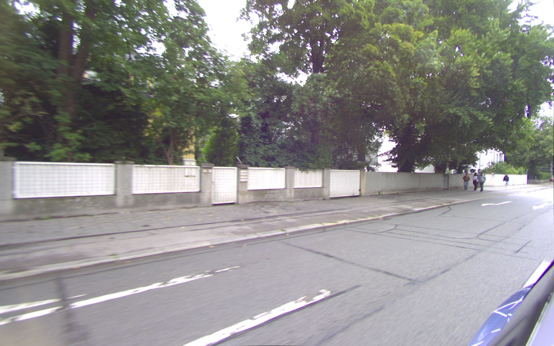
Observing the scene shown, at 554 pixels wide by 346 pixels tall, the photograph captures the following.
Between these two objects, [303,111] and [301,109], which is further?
[303,111]

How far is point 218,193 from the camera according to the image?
36.4ft

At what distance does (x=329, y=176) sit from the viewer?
1503 cm

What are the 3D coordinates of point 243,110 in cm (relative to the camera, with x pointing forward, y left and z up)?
(1065, 112, 212)

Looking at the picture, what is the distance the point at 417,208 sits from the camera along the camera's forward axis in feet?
43.6

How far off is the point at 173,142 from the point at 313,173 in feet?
23.6

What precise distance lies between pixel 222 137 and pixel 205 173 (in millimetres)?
2769

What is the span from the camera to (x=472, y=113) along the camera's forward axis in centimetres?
1751

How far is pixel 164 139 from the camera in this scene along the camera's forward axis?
11683 millimetres

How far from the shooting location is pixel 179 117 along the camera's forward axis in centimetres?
942

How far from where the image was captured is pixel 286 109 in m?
13.5

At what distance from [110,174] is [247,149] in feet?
17.8

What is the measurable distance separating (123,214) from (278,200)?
6335 mm

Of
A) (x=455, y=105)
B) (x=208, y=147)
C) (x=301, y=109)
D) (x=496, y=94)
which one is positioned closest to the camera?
(x=301, y=109)

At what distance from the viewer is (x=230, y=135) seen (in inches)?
510

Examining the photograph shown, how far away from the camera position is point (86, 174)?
8.29 metres

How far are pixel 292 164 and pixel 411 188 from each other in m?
12.0

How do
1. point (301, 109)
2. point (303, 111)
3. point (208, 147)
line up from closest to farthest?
point (301, 109)
point (303, 111)
point (208, 147)

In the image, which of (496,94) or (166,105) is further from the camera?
(496,94)

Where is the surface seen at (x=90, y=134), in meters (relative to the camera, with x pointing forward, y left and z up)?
(8.18, 5.21, 0.97)

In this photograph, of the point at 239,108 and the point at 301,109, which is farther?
the point at 301,109

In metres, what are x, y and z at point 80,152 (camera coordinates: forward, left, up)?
(8.14, 5.49, 0.47)

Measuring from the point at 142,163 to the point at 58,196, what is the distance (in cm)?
236
